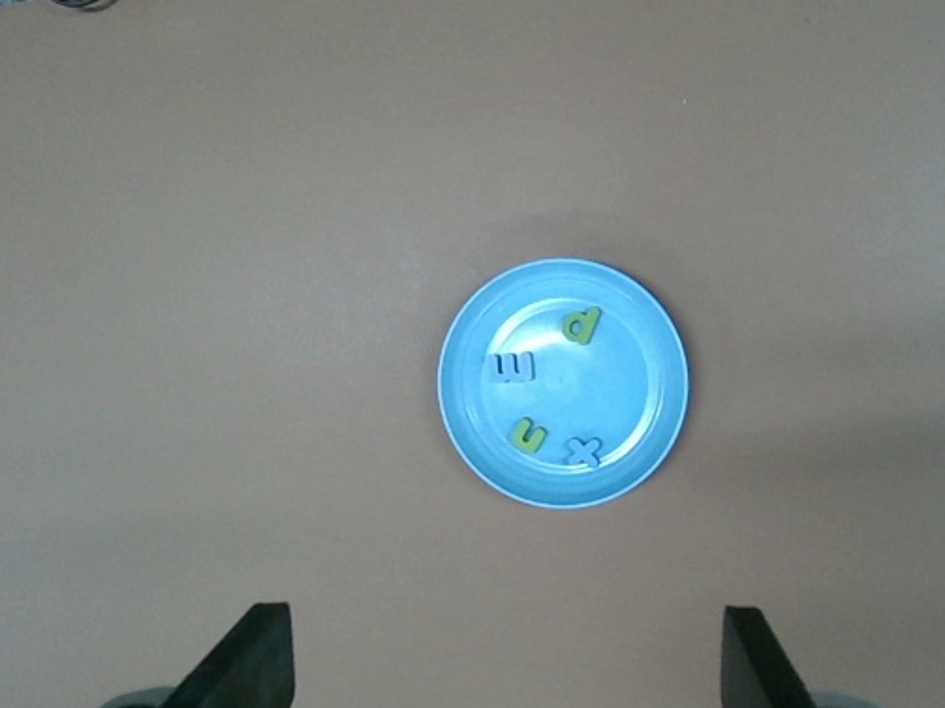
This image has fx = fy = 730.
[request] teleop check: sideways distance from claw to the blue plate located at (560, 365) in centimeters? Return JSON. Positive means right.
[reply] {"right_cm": 1.6}
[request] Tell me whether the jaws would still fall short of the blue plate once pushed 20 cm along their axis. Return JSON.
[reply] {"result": true}
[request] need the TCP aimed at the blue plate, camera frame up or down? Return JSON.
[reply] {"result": "up"}
